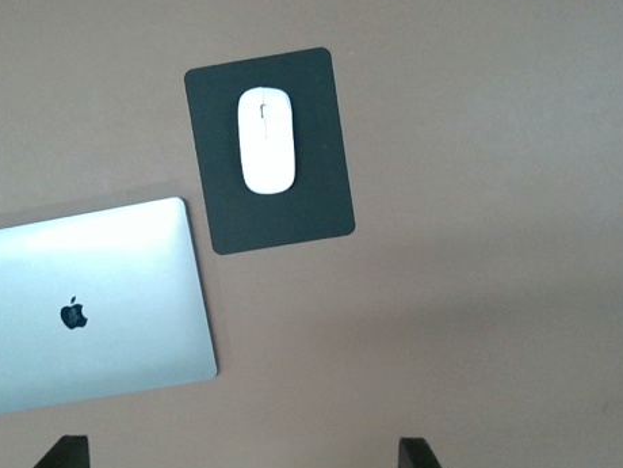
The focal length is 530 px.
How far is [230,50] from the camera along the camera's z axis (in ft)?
1.910

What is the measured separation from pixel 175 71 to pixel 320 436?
0.449m

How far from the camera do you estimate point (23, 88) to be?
569 mm

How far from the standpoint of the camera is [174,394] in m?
0.596

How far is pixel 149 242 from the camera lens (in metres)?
0.579

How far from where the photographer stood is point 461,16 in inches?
23.52

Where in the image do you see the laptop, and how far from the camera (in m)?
[72, 305], 0.578 m

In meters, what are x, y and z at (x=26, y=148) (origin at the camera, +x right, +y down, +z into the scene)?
(-0.320, -0.096, 0.572)

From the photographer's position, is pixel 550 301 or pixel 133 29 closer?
pixel 133 29

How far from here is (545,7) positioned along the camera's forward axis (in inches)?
23.74

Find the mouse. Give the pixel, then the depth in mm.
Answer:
[268, 140], 561 mm

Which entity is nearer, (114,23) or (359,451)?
(114,23)

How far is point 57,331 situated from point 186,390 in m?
0.163

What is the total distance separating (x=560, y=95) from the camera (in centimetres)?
60.9

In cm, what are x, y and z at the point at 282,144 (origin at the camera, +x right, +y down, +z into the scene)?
(-3.2, -9.4, 56.5)

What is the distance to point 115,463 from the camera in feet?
1.953

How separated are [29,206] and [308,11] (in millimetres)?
379

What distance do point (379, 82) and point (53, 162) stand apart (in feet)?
1.228
